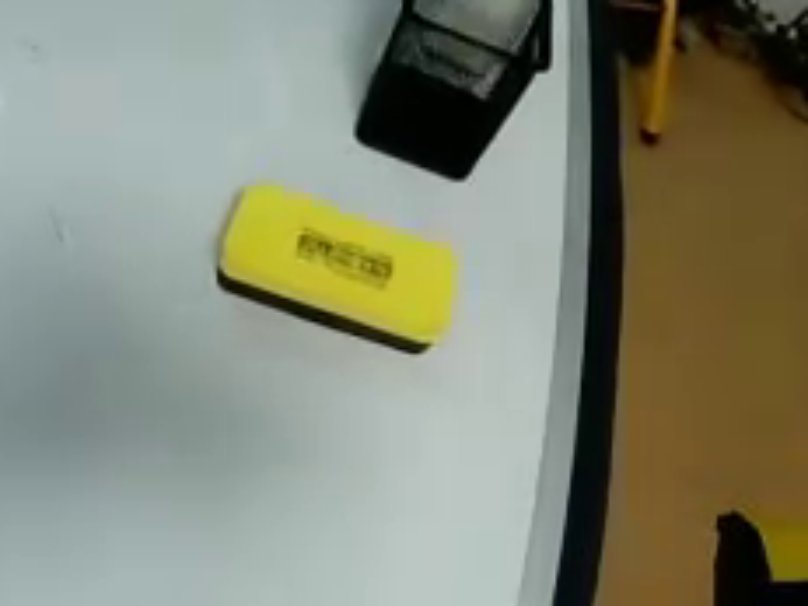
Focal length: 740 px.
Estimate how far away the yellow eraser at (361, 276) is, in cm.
34.4
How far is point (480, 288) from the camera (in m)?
0.379
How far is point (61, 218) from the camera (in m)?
0.347
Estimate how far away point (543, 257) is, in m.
0.401
